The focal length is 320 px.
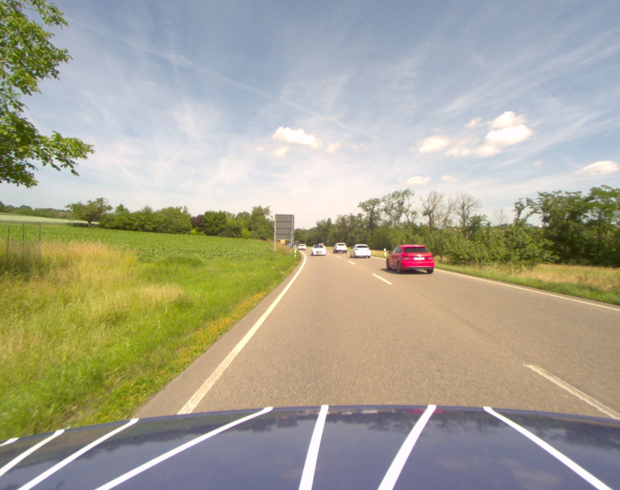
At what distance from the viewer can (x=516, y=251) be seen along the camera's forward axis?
2451 cm

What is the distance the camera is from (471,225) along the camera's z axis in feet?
254

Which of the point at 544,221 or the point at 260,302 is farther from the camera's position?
the point at 544,221

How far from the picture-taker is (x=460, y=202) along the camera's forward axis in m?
78.0

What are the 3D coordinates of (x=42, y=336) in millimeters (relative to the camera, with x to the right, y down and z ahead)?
(-4494, 1554, 5594)

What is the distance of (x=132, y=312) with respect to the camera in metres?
7.75

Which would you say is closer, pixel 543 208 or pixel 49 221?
pixel 543 208

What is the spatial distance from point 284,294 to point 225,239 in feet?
214

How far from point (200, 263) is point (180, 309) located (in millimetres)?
12017

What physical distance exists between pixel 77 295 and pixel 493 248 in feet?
80.4

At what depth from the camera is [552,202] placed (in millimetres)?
70702

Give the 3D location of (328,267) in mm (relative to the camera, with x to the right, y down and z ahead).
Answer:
(1303, 1555, 21257)

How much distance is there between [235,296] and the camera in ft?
32.9

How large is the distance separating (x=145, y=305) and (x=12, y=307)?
97.6 inches

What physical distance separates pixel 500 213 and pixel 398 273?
236 ft

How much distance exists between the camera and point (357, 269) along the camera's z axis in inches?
792

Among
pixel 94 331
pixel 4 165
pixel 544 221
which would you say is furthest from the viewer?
pixel 544 221

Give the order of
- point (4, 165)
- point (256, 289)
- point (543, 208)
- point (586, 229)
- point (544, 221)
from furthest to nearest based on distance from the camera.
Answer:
point (544, 221)
point (543, 208)
point (586, 229)
point (256, 289)
point (4, 165)

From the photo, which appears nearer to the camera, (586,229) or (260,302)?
(260,302)

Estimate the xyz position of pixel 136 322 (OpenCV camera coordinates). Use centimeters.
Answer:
(-360, 162, 681)

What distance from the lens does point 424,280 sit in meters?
13.4

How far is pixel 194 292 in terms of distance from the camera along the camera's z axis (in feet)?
37.7

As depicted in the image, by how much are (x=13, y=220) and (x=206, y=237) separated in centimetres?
4183
